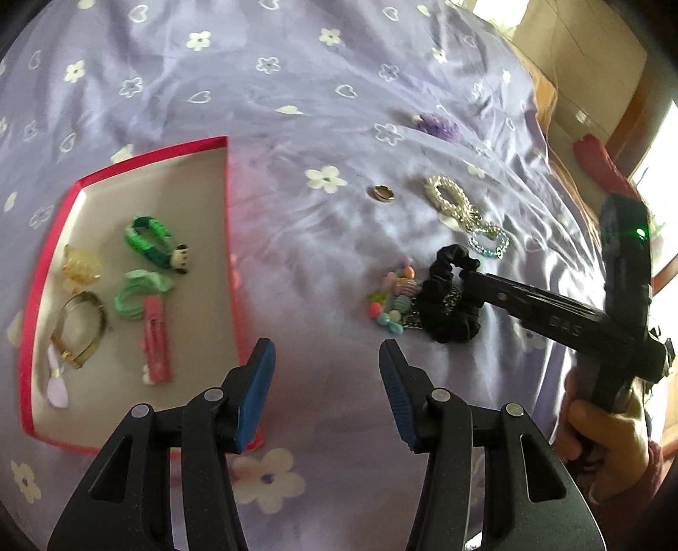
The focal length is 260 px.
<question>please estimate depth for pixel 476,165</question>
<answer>34.0 centimeters.</answer>
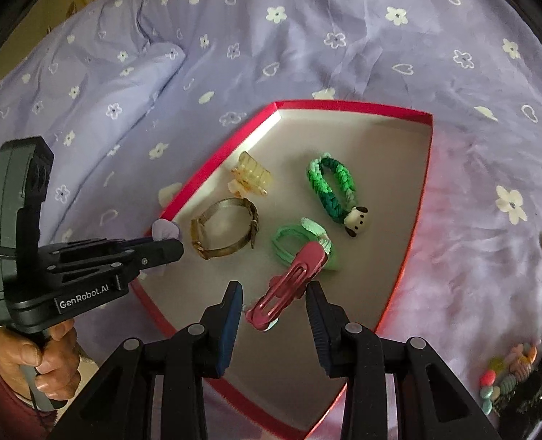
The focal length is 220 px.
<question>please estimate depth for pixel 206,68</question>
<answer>44.4 centimeters.</answer>
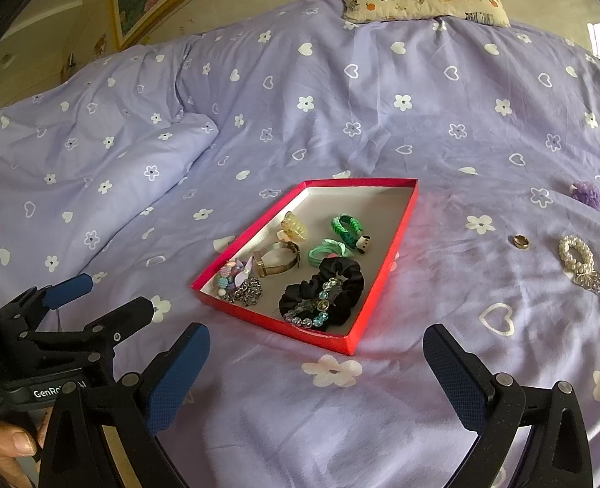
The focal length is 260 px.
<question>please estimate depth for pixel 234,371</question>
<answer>17.5 centimeters.</answer>
